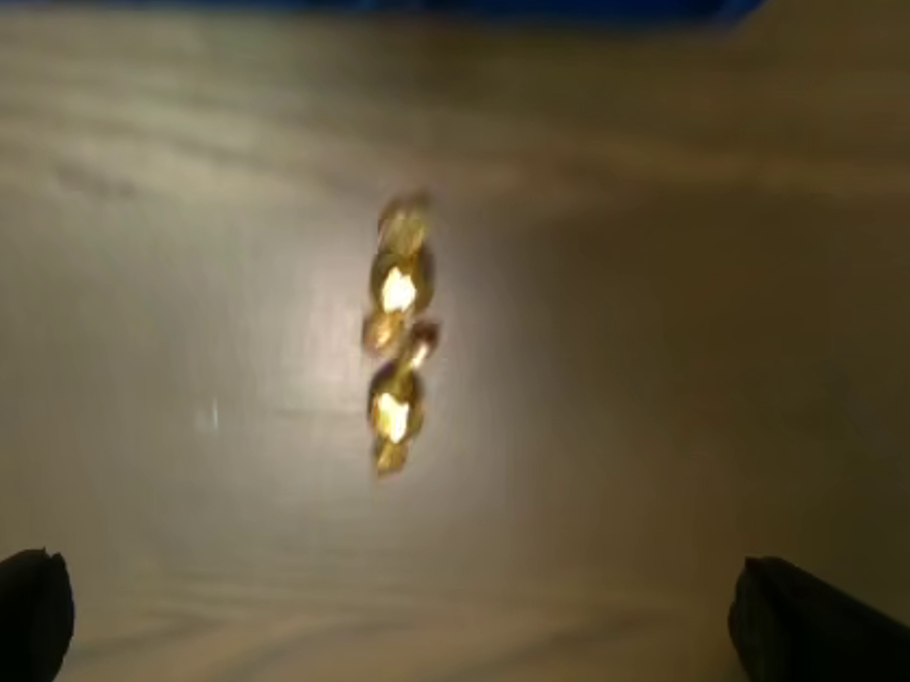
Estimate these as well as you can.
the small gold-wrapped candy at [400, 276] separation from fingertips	161 mm
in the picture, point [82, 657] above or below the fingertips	below
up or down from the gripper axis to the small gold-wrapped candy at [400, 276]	down
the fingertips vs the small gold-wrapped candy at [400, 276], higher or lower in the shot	lower
